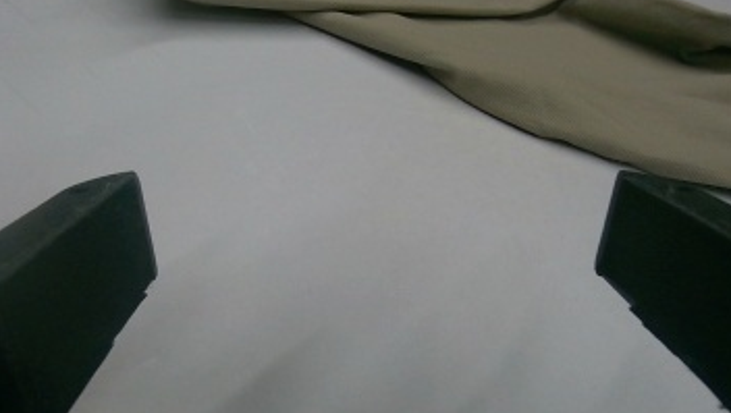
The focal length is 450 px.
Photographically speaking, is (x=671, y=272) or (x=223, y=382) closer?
(x=671, y=272)

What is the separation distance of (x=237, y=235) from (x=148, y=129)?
0.220 ft

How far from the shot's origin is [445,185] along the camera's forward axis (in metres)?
0.175

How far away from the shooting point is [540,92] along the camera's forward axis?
0.221 meters

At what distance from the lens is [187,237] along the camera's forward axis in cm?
14.4

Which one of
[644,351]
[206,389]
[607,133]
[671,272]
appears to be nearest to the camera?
[671,272]

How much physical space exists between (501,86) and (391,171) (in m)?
0.082

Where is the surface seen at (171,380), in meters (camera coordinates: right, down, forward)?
(-0.050, 0.045, 0.113)

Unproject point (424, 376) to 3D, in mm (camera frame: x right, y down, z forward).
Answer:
(16, 46, 122)

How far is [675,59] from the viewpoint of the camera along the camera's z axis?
27.3 cm

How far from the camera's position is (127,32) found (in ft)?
0.738

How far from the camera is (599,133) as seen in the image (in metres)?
0.205

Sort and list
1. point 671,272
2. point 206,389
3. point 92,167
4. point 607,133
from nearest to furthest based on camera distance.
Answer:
point 671,272 → point 206,389 → point 92,167 → point 607,133

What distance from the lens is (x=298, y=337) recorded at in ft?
0.411

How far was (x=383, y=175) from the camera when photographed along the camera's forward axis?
0.174 meters

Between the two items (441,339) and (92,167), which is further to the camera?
(92,167)

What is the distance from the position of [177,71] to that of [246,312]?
132mm

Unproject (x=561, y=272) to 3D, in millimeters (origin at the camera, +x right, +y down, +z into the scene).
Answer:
(66, 22, 153)

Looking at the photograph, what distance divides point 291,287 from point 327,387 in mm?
32

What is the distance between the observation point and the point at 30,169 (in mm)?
155

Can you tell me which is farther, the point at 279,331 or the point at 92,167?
the point at 92,167

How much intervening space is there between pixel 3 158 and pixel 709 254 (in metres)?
0.203

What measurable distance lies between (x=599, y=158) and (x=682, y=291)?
0.143 metres
